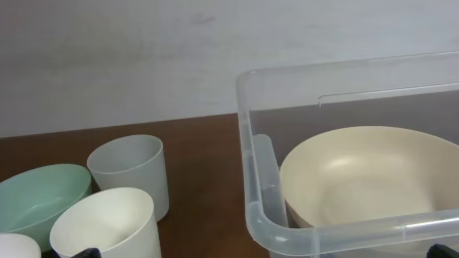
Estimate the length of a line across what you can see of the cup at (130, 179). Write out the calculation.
Real size ≈ 6.5 cm
Opposite edges: (98, 183), (165, 175)
Apparent size = √((165 − 98)² + (183 − 175)²) = 67 px
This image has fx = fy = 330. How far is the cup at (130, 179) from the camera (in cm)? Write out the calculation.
Distance from the camera = focal length × real size / apparent size = 330 × 6.5 / 67 = 32.0 cm
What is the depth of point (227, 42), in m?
0.56
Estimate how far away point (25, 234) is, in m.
0.32
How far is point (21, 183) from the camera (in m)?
0.40
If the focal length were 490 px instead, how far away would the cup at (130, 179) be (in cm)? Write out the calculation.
Distance from the camera = focal length × real size / apparent size = 490 × 6.5 / 67 = 47.5 cm
